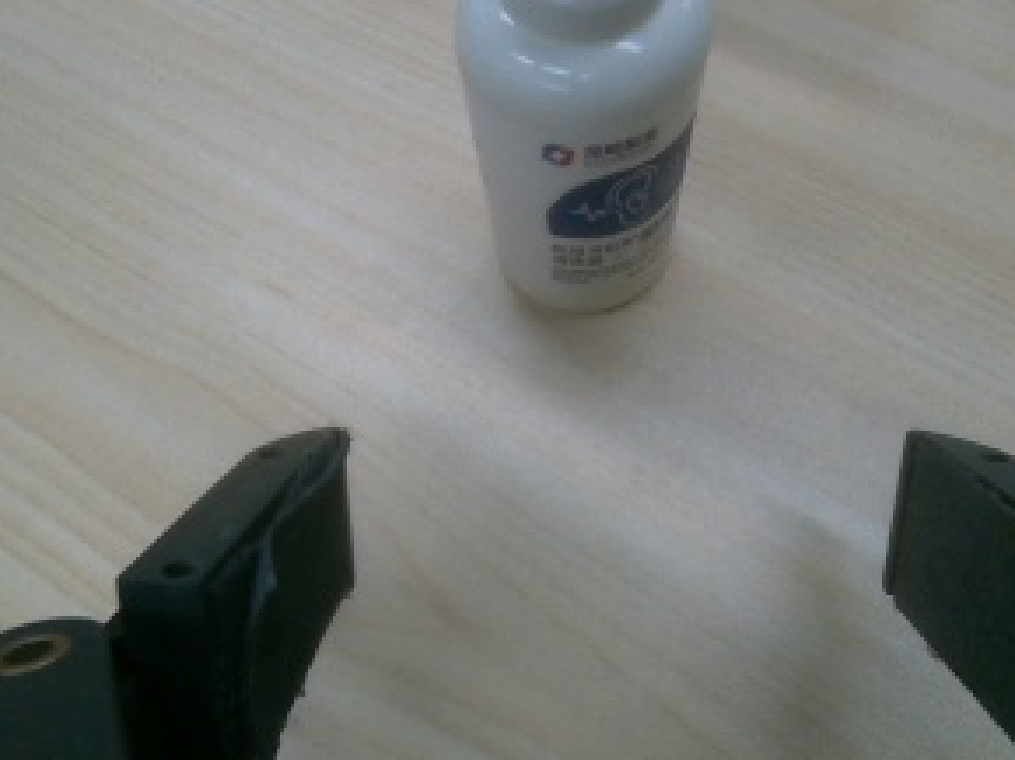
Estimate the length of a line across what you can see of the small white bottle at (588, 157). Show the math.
Actual size ≈ 2.8 cm
Endpoints: (477, 157), (687, 157)
Size in pixels = 687 − 477 = 210 px
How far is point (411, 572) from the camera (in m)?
0.12
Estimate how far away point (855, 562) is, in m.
0.12
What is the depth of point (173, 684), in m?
0.06
